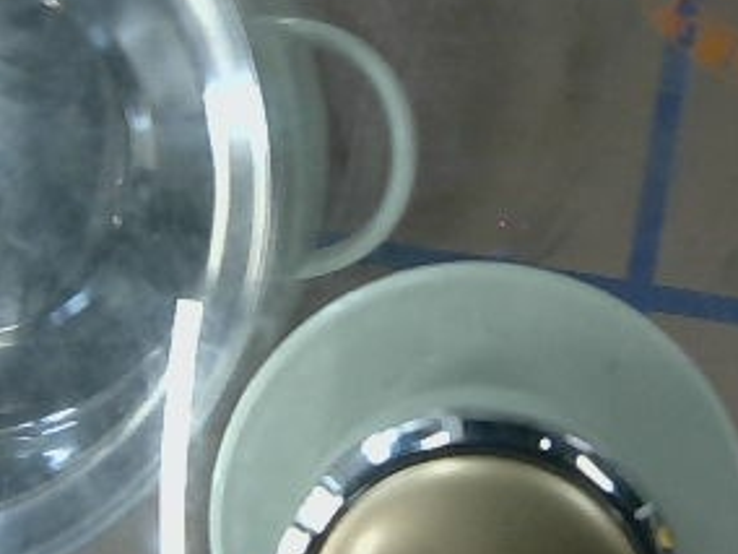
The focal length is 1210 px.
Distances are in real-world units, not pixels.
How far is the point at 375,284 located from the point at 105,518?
5.34 inches

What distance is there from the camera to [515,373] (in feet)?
0.52

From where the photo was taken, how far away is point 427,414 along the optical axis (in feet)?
0.47

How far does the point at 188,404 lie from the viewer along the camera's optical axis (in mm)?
291

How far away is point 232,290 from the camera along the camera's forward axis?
0.30 metres

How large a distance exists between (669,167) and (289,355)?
0.997ft

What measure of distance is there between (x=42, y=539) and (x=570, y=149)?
244mm

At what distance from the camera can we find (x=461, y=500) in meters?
0.14

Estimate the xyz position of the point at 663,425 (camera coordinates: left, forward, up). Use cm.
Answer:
(-3.9, 16.0, -1.9)

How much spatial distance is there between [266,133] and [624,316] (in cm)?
15.4

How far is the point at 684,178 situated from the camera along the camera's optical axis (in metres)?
0.40

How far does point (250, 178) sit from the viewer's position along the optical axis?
0.29 metres

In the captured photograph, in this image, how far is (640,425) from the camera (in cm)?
15.9

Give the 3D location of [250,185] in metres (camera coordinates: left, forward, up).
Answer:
(0.029, 0.295, 0.022)

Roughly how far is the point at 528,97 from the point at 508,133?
15 millimetres

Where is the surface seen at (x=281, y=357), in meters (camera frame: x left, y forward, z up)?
(0.011, 0.159, -0.010)

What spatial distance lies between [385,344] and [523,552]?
0.04 m

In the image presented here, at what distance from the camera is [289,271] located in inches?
12.21
